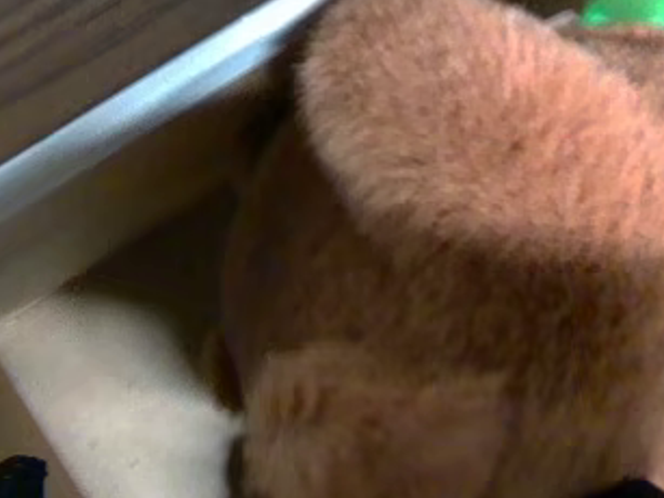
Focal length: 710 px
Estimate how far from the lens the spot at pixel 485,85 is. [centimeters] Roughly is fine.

8 centimeters

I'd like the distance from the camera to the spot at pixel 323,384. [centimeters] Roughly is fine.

8 centimeters

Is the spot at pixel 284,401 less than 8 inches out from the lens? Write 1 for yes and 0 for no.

1

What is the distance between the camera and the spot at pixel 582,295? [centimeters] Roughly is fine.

8 centimeters

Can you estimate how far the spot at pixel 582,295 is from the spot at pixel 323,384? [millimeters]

31 millimeters

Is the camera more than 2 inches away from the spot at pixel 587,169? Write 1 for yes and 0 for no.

1

